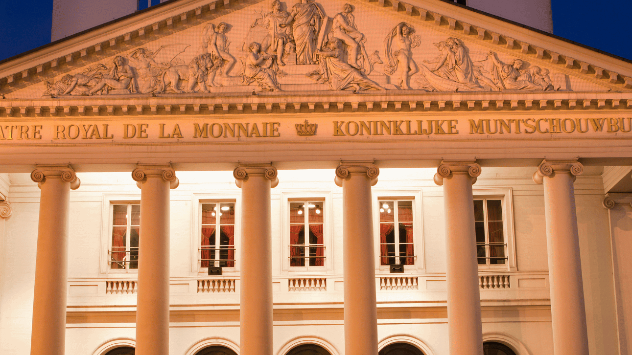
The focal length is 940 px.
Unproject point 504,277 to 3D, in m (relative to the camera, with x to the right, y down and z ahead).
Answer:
(6.15, 3.26, 30.77)

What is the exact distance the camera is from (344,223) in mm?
26697

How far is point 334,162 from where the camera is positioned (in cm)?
2721

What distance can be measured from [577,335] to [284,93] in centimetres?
1060

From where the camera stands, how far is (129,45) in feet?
91.1

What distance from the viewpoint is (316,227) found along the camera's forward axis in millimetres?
31232

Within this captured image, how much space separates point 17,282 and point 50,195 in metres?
5.08

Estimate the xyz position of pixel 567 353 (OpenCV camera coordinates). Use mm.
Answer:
(6871, 4832, 25734)

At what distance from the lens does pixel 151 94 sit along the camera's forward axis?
2730cm

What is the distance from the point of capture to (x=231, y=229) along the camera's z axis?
102 ft

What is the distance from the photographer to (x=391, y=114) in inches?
1080

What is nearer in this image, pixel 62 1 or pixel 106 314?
pixel 106 314

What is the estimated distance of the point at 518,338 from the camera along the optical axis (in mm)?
30278

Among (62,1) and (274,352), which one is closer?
(274,352)

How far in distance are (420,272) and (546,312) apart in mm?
4236

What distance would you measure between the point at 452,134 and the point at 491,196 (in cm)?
502

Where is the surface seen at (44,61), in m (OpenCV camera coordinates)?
(-7.86, -3.35, 27.21)

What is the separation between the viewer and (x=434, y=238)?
31.2 metres

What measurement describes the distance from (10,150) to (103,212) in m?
4.81

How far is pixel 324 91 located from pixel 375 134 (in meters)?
1.93
